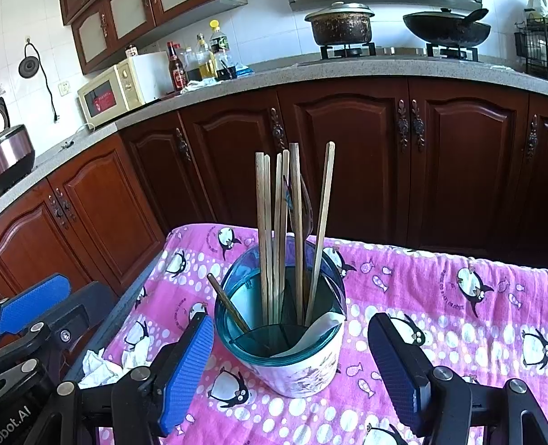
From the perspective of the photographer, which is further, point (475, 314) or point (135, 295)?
point (135, 295)

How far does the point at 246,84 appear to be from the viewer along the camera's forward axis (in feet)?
2.644

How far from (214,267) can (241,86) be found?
0.632 meters

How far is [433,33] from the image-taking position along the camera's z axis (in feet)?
2.202

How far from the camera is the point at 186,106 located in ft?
3.065

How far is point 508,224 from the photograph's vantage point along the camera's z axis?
29.02 inches

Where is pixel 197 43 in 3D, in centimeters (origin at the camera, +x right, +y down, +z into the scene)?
(-38.3, -88.9, 112.7)

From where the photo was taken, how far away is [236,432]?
23.8cm

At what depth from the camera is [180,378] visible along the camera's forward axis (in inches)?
2.97

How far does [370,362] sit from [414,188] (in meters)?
0.706

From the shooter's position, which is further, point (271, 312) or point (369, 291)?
point (369, 291)

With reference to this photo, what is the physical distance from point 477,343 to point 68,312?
38.5 cm

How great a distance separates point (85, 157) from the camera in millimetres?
962

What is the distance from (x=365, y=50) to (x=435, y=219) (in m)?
0.681

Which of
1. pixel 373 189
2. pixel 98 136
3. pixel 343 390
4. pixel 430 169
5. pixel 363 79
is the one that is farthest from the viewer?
pixel 98 136

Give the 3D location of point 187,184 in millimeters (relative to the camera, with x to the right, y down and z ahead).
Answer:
(-371, -166, 1153)

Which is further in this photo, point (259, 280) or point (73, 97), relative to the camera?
point (73, 97)

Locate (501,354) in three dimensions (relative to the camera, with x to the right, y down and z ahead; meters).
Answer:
(0.272, 0.152, 0.221)

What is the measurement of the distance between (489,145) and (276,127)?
69.1cm

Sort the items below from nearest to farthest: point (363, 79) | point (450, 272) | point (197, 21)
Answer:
1. point (450, 272)
2. point (363, 79)
3. point (197, 21)

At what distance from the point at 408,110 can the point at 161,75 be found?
1.258 metres

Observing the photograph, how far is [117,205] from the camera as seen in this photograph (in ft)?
3.719

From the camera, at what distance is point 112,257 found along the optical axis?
3.662ft
